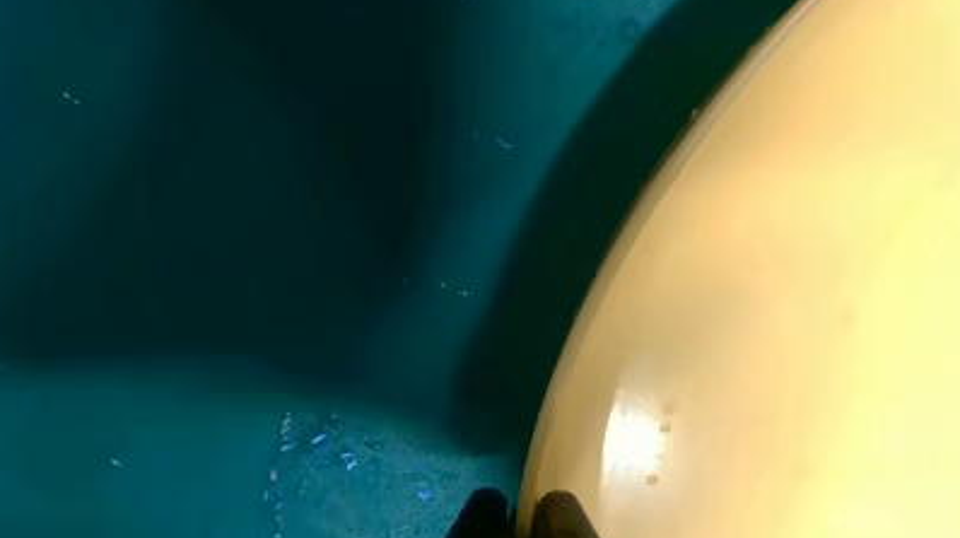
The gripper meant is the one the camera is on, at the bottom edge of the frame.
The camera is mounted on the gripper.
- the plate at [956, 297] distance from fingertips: 2.5 in
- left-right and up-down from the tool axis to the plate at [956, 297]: 2.3 in to the right / 0.9 in up
